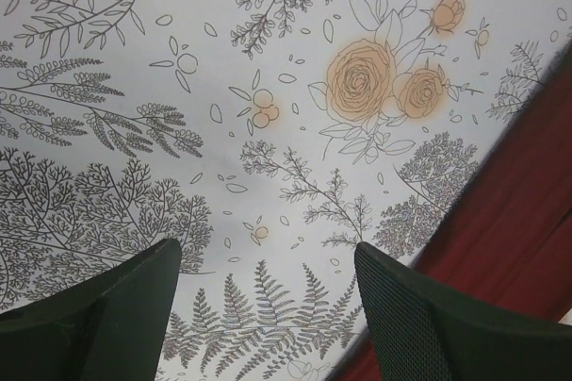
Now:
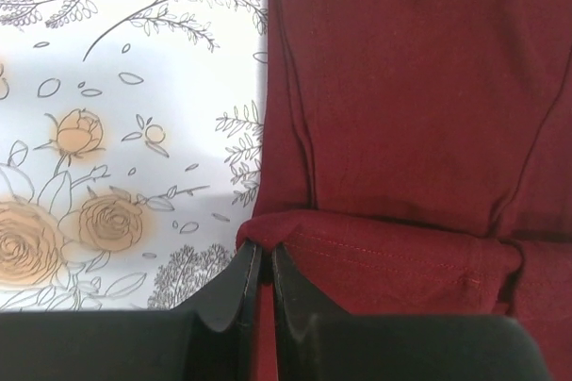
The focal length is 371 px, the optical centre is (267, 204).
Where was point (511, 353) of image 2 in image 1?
on the gripper
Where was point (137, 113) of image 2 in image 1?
[484, 16]
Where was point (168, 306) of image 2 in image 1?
[410, 174]
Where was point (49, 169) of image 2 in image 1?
[417, 31]
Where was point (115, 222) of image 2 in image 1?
[424, 93]
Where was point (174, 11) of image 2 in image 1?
out of view
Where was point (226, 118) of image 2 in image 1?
[520, 47]
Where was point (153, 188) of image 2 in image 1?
[457, 78]
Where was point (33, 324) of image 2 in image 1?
on the gripper
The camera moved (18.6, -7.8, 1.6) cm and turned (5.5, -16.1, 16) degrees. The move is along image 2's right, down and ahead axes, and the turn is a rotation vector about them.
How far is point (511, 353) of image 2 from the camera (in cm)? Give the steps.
Match in image 1: it moves with the camera, so can't triangulate
Depth by eye ≈ 3.1 cm
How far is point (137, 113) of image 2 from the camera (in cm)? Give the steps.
Match in image 1: (484, 16)
Lens distortion: small
With the camera's turn undone = (484, 16) rotated by (-5.5, 16.1, -16) degrees = (563, -50)
Parallax in x = 563 - 137 = 426 px
Pixels from centre = 563 - 267 = 296 px
Depth = (focal length · move right - pixels from centre · move ahead) / parallax = (371 · 18.6 - 296 · 1.6) / 426 = (6900.6 - 473.6) / 426 = 6427 / 426 = 15.1 cm
